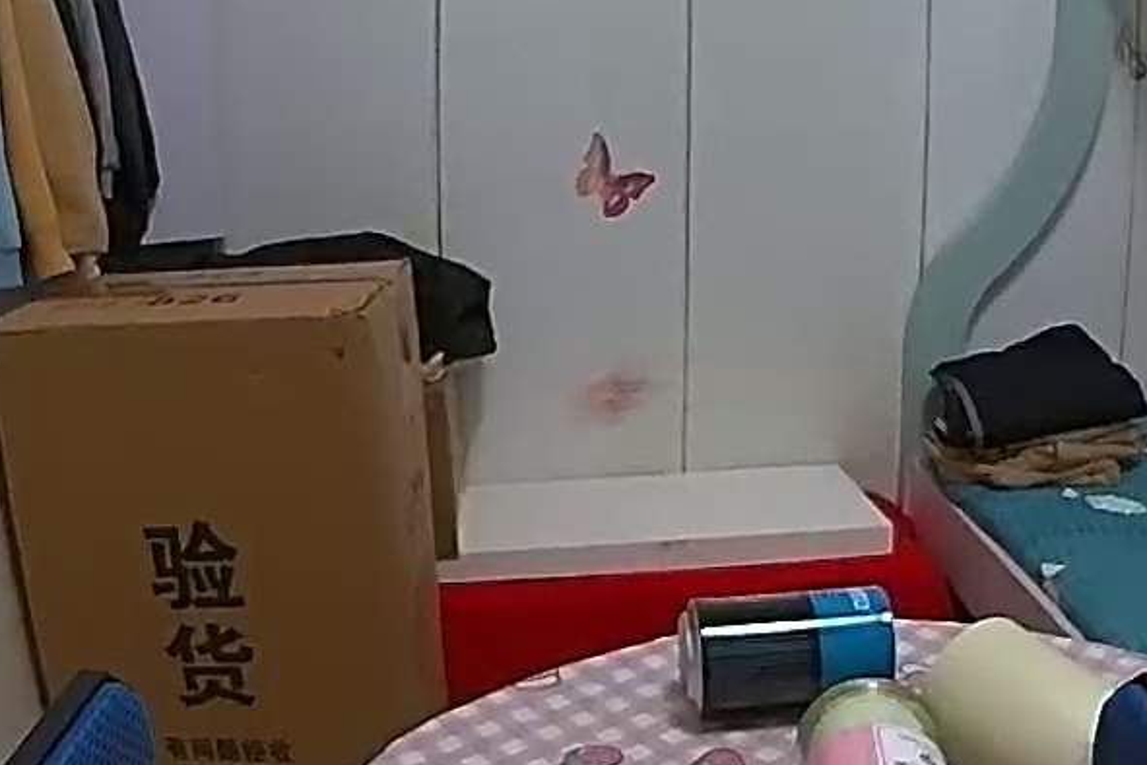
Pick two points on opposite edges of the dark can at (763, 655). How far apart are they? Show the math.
Actual size: about 11.4 cm
Endpoints: (680, 662), (894, 646)
Size in the image = sqrt((894 - 680)^2 + (662 - 646)^2) = 215 px
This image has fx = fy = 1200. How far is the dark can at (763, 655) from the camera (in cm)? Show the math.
Depth = focal length * actual size / size in the image = 1200 * 11.4 / 215 = 63.6 cm
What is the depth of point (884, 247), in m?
1.92
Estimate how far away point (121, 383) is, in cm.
113.4
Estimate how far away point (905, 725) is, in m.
0.50
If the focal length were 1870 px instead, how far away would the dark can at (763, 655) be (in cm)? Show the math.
Depth = focal length * actual size / size in the image = 1870 * 11.4 / 215 = 99.2 cm
